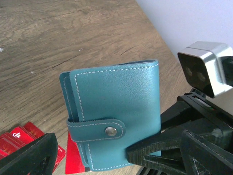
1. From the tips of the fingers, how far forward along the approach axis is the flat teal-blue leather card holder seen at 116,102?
0.028 m
